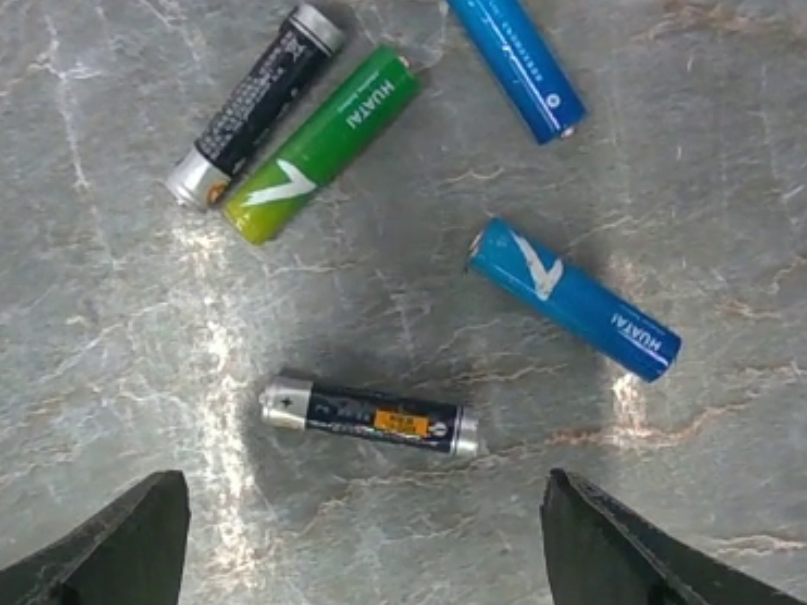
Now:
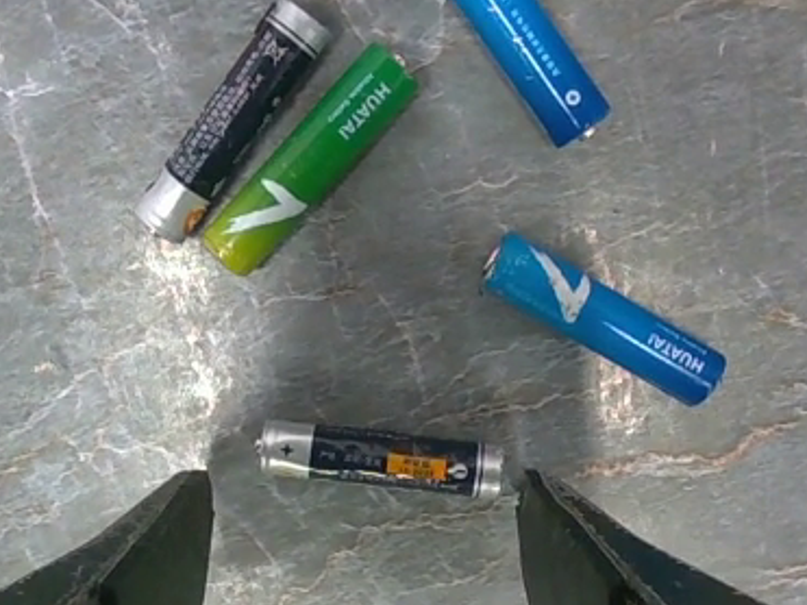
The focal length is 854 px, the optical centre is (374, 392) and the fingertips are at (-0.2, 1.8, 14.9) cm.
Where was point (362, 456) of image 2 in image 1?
[353, 411]
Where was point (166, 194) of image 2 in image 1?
[193, 170]
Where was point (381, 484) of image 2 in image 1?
[370, 438]
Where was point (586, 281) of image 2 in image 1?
[559, 264]
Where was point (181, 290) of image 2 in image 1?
[202, 256]
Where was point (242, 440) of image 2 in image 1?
[248, 394]
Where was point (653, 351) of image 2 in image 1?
[617, 330]
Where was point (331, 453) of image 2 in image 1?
[326, 407]
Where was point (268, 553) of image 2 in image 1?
[265, 499]
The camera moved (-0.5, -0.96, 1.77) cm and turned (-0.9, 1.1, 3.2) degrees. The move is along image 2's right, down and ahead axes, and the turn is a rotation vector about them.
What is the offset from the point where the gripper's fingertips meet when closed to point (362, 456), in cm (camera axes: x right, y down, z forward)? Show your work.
Match in image 1: (353, 411)
Lens distortion: small
With the camera's turn undone = (353, 411) rotated by (0.9, -1.1, -3.2) degrees = (337, 399)
Disparity in y = 399 - 456 = -57 px
Pixels from centre = 399 - 392 = 7 px
Depth = (focal length · move down - pixels from centre · move ahead) / disparity = (854 · (-0.96) - 7 · 1.77) / (-57) = (-819.84 - 12.39) / (-57) = -832.23 / (-57) = 14.6 cm
Right of the camera = (x - centre x) · depth / focal length = (362 - 374) · 14.6 / 854 = -0.2 cm
Down from the camera = (y - centre y) · depth / focal length = (456 - 392) · 14.6 / 854 = 1.1 cm
Offset = (right, down, depth) - fingertips = (-0.2, 1.1, 14.6) - (-0.2, 1.8, 14.9) = (0.0, -0.7, -0.3) cm
Between the fingers? yes
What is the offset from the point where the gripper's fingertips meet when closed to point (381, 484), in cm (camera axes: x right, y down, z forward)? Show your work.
Match in image 1: (370, 438)
Lens distortion: small
With the camera's turn undone = (370, 438) rotated by (0.9, -1.1, -3.2) degrees = (356, 425)
Disparity in y = 425 - 484 = -59 px
Pixels from centre = 425 - 392 = 33 px
Depth = (focal length · move down - pixels from centre · move ahead) / disparity = (854 · (-0.96) - 33 · 1.77) / (-59) = (-819.84 - 58.41) / (-59) = -878.25 / (-59) = 14.9 cm
Right of the camera = (x - centre x) · depth / focal length = (381 - 374) · 14.9 / 854 = 0.1 cm
Down from the camera = (y - centre y) · depth / focal length = (484 - 392) · 14.9 / 854 = 1.6 cm
Offset = (right, down, depth) - fingertips = (0.1, 1.6, 14.9) - (-0.2, 1.8, 14.9) = (0.3, -0.2, 0.0) cm
Between the fingers? yes
